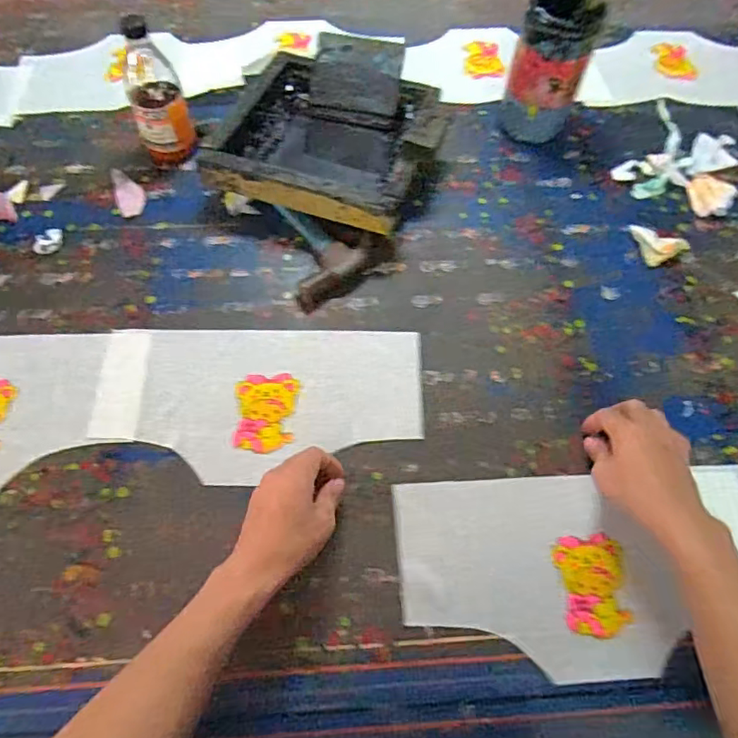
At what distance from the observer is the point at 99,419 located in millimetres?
576

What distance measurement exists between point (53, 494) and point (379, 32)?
820mm

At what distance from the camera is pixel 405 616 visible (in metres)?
0.499

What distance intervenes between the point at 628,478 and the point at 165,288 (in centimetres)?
53.9

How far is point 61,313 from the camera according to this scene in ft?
2.068

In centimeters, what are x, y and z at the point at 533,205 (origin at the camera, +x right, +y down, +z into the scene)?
(21.5, -21.4, 72.1)

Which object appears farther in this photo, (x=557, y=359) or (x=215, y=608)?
(x=557, y=359)

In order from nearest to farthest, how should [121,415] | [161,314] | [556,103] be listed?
[121,415], [161,314], [556,103]

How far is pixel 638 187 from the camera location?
0.732 meters

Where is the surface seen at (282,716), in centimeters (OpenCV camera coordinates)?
(-7.1, 28.7, 45.7)

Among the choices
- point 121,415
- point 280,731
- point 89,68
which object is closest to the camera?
point 280,731

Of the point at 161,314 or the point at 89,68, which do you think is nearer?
the point at 161,314

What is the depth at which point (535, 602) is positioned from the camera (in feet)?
1.672

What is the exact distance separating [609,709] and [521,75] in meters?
0.700

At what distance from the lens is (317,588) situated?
504 mm

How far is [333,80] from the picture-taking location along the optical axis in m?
0.748

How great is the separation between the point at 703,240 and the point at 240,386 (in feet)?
1.959

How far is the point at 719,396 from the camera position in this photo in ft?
1.969

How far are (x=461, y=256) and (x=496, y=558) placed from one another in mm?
354

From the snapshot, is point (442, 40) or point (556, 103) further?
point (442, 40)

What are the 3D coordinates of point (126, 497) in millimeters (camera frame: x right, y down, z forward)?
(-238, 126, 542)

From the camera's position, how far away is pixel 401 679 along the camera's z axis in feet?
1.595

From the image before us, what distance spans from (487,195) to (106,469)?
0.560 metres
